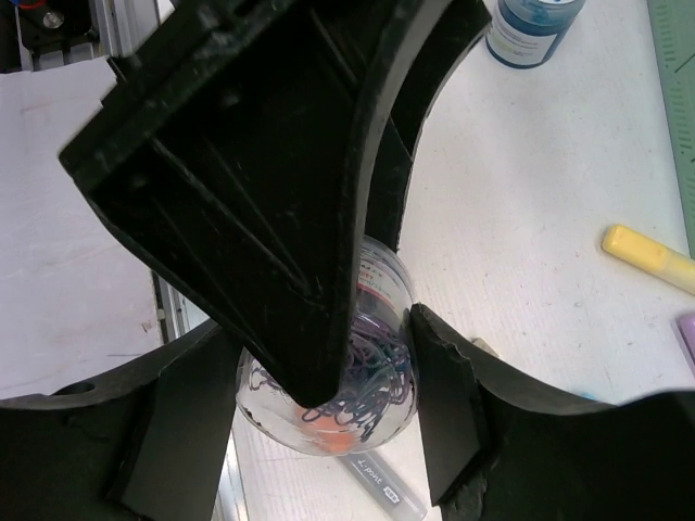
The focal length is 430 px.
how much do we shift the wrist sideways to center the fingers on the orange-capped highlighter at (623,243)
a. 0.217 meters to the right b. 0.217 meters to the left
a. 0.217 meters to the right
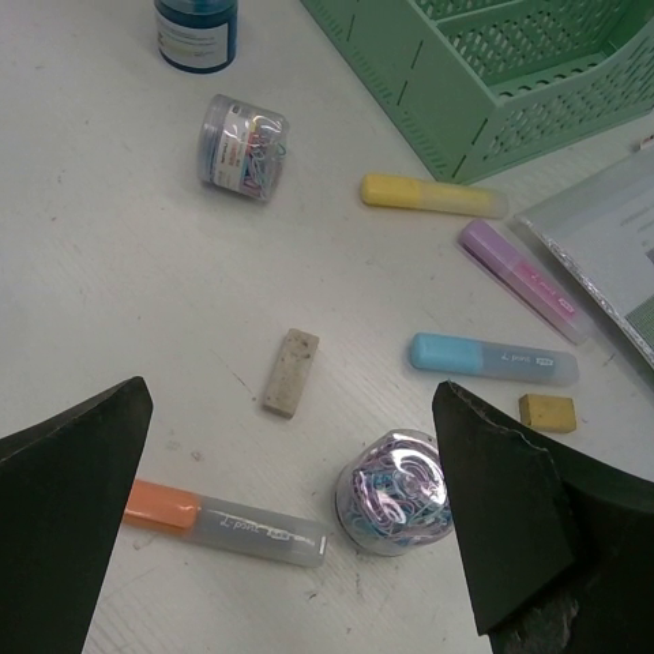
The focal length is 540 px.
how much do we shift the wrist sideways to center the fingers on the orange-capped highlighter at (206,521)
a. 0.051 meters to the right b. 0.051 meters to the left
b. 0.051 meters to the left
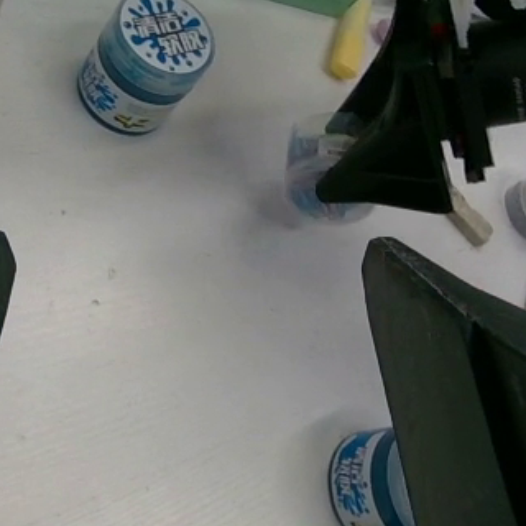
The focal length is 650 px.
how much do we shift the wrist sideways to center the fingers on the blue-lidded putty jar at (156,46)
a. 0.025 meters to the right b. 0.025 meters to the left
b. 0.025 meters to the left
